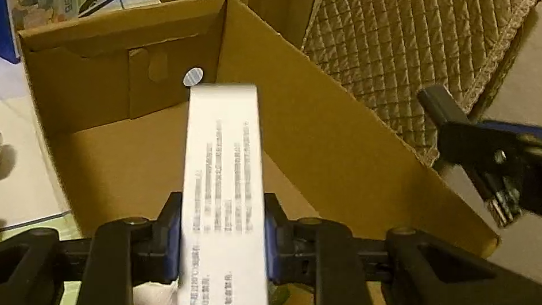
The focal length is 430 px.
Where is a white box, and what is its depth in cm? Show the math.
Position in the image: (224, 187)
Edges: (182, 201), (264, 201)
Size in pixels = 264 - 182 = 82 px
Real size ~ 2.5 cm
Distance = focal length * real size / size in pixels = 430 * 2.5 / 82 = 13.1 cm
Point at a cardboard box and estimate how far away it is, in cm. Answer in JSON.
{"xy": [322, 101], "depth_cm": 34.8}
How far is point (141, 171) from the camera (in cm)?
40.3
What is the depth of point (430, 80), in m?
0.700
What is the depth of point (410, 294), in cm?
7.2
